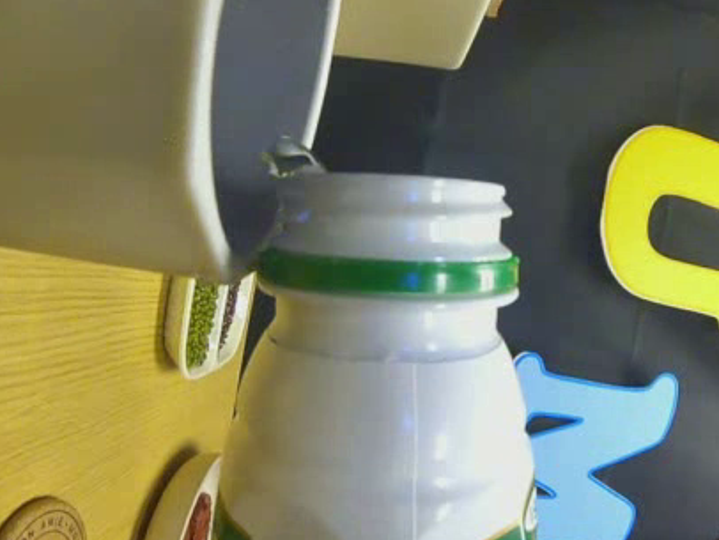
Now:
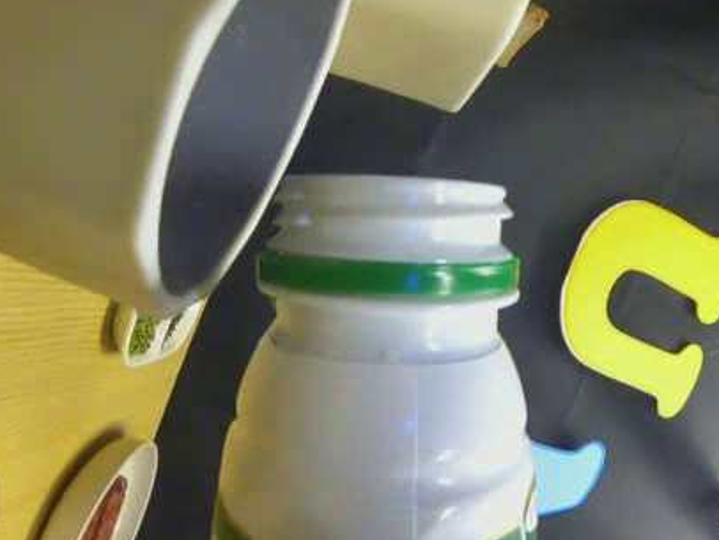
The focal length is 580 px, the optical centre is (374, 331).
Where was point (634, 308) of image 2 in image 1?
[676, 232]
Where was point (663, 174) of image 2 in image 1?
[672, 97]
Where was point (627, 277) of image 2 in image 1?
[662, 201]
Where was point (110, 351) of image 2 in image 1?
[168, 368]
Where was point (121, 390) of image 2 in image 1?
[186, 406]
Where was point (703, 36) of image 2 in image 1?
out of view
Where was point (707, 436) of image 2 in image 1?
out of view
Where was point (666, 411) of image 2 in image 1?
out of view
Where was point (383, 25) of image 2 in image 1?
out of view
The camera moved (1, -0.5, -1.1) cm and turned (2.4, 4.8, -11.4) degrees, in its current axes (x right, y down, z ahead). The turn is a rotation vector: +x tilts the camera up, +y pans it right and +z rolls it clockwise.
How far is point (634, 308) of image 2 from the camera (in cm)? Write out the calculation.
Same point in image 1: (676, 232)
Lens distortion: too large to triangulate
Depth by eye ≈ 86.0 cm
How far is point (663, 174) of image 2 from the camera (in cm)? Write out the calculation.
Same point in image 1: (672, 97)
Lens distortion: too large to triangulate
Depth by eye ≈ 86.5 cm
